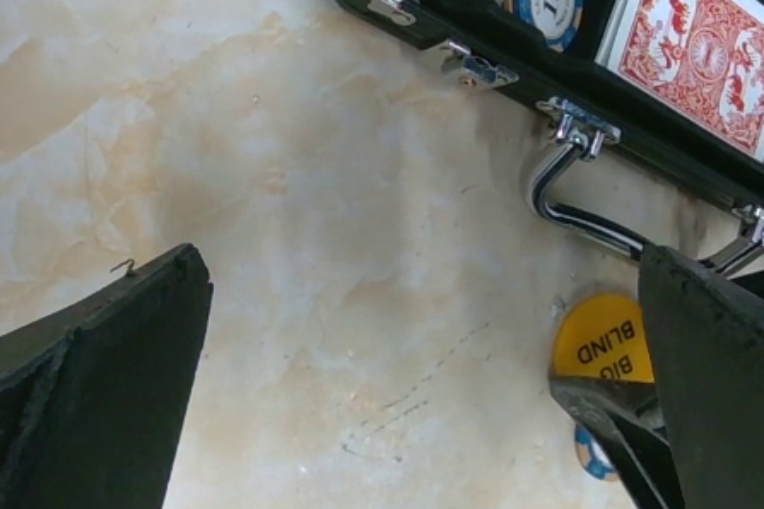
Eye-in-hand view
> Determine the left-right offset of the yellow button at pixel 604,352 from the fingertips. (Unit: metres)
Right by 0.072 metres
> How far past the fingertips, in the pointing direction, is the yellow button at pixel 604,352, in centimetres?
5.2 centimetres
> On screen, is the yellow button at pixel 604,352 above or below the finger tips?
Below
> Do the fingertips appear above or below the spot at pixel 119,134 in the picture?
Below
